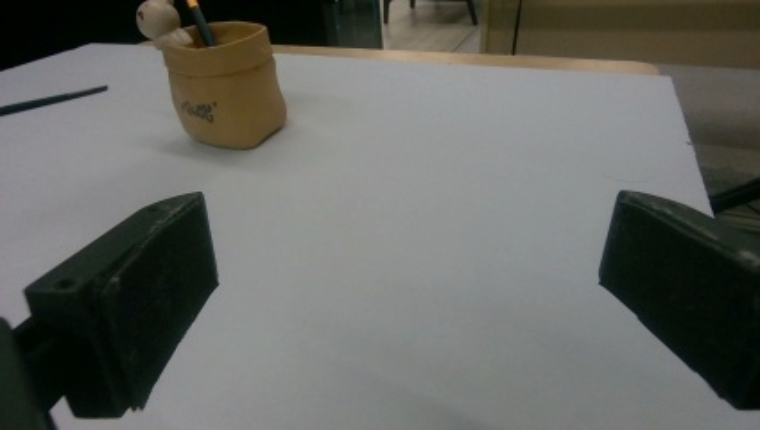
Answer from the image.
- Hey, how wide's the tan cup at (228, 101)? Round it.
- The tan cup at (228, 101): about 3 inches.
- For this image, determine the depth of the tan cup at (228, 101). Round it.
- The tan cup at (228, 101) sits about 11 inches away.
